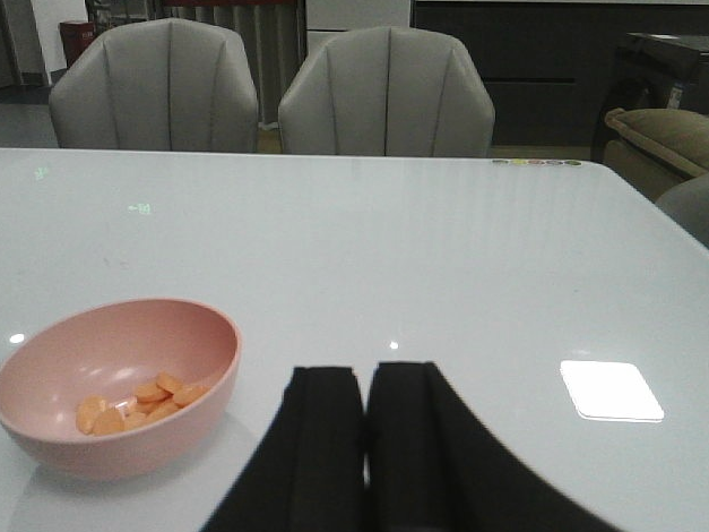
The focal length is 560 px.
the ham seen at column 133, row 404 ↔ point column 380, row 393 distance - 31.6 cm.
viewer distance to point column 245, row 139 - 127.2 cm.
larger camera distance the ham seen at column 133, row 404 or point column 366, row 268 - Point column 366, row 268.
